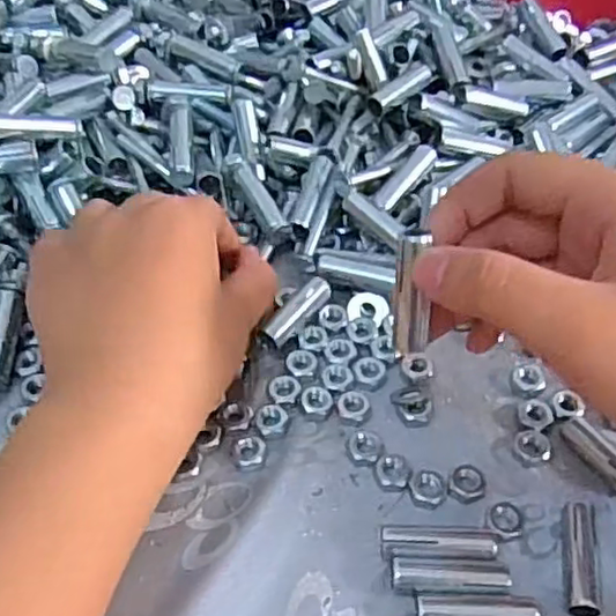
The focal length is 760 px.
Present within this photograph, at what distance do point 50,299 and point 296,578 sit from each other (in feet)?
0.433

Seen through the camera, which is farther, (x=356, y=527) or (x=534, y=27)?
(x=534, y=27)

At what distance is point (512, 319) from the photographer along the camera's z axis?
0.209 meters

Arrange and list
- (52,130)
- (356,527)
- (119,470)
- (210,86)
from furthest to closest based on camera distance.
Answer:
(210,86), (52,130), (356,527), (119,470)

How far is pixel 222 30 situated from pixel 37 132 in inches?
5.04

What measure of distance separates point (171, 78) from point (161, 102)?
2.6 cm

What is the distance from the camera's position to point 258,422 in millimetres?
296

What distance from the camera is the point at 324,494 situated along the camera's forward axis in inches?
10.97

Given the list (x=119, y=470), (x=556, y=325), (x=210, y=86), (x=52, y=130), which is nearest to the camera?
(x=556, y=325)

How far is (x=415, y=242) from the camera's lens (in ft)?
0.779

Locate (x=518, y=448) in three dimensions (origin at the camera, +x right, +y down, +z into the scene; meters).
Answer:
(0.081, 0.054, 0.289)

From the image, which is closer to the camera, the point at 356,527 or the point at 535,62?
the point at 356,527

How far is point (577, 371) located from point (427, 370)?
0.363 ft

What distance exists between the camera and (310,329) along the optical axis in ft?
1.076

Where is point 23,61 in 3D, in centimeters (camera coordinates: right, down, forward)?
(-14.4, -12.4, 39.5)

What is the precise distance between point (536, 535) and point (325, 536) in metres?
0.076

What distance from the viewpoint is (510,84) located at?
1.329 ft

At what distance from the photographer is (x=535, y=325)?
0.206 m

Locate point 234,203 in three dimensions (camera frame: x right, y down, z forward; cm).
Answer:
(-3.6, -5.0, 37.1)

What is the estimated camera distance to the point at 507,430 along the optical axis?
0.297m

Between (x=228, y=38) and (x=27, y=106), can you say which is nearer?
(x=27, y=106)

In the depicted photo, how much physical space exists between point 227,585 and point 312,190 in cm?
18.5

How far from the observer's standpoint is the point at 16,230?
1.123 ft
